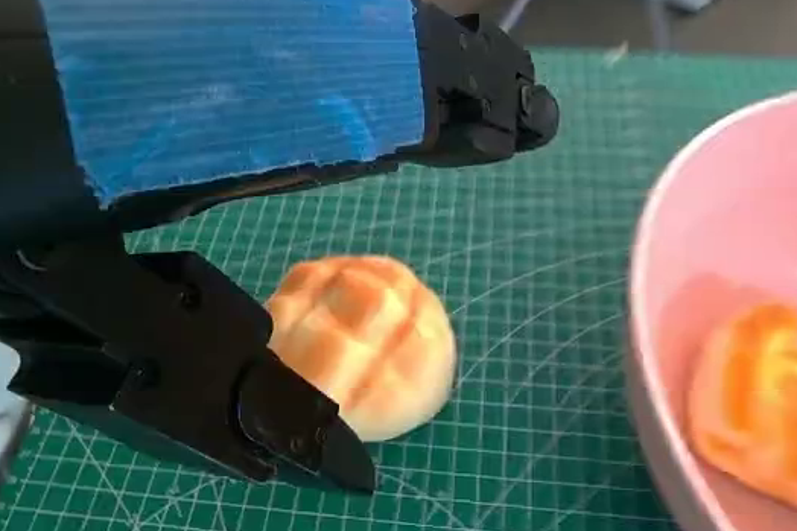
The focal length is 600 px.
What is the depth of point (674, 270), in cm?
21.4
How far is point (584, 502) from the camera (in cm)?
22.3
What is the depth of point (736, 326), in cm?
20.9
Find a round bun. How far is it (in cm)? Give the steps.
Location: (365, 344)
Endpoints: (296, 263), (440, 408)
Apparent span = √((440 − 296)² + (408 − 263)²) = 204 px
Physical span ≈ 7.6 cm
Depth = focal length × physical span ÷ apparent span = 600 × 7.6 ÷ 204 = 22.4 cm
